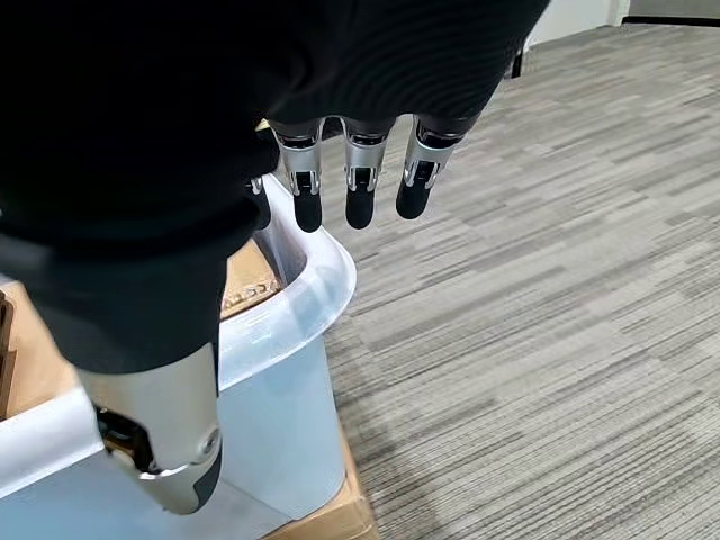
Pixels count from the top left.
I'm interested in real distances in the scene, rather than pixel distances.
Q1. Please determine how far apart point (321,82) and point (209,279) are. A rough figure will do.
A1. 40 mm

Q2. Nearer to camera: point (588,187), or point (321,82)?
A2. Point (321,82)

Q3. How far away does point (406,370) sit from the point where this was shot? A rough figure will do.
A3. 664 mm

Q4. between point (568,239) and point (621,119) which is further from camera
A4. Point (621,119)

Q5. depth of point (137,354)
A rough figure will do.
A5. 62 mm

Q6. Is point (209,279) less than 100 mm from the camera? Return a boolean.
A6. True

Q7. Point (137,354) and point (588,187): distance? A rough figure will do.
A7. 1163 mm

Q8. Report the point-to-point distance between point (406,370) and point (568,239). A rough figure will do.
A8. 520 mm

